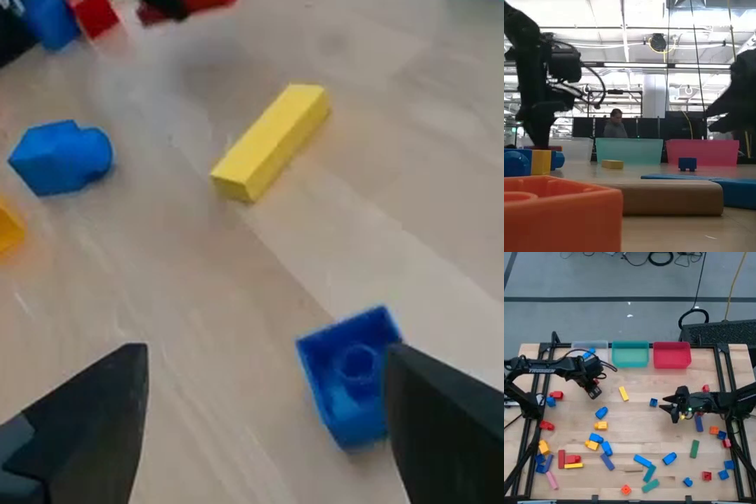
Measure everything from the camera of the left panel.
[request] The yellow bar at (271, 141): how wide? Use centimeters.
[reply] Just about 2.8 cm.
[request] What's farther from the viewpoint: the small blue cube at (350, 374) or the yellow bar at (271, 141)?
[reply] The yellow bar is deeper.
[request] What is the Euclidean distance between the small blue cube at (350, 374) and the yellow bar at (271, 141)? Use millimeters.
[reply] I'd say 138 mm.
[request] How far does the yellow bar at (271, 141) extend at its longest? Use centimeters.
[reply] It measures roughly 7.6 cm.
